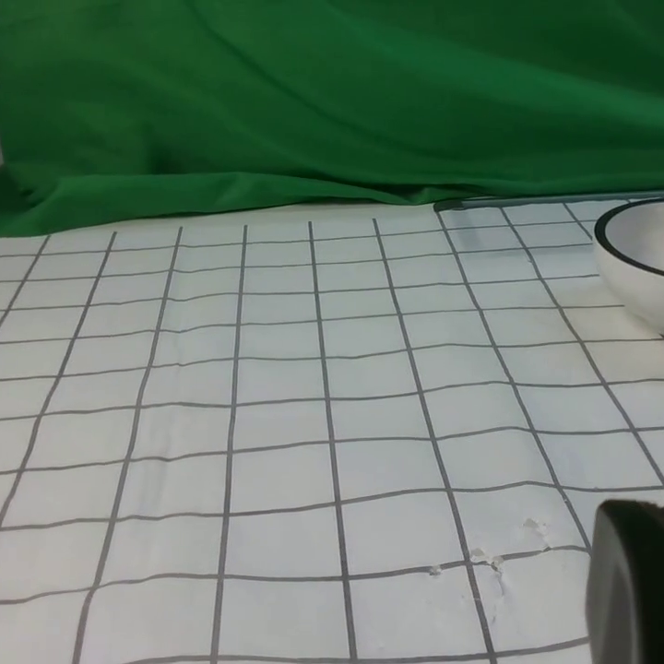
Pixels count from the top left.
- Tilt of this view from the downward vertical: 59°
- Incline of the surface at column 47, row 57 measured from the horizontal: 89°
